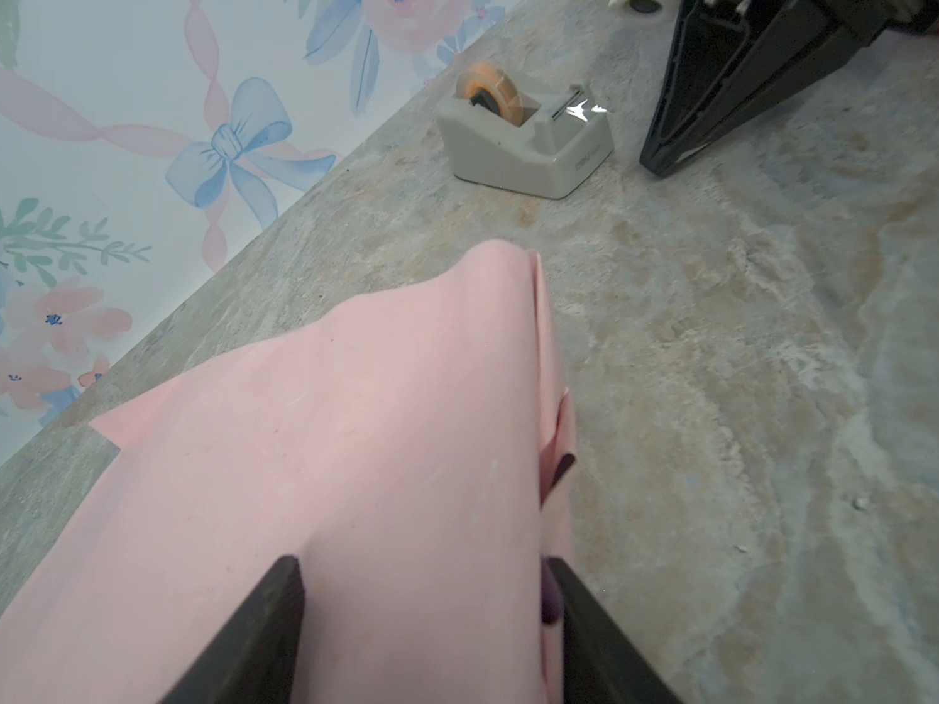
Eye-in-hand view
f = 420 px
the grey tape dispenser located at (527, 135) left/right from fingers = Right 0.062 meters
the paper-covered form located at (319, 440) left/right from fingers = Left 0.029 meters
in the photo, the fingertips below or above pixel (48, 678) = Above
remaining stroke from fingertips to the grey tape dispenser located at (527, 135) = 0.217 meters
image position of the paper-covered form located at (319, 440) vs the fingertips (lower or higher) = Higher
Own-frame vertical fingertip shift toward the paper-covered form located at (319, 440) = Up
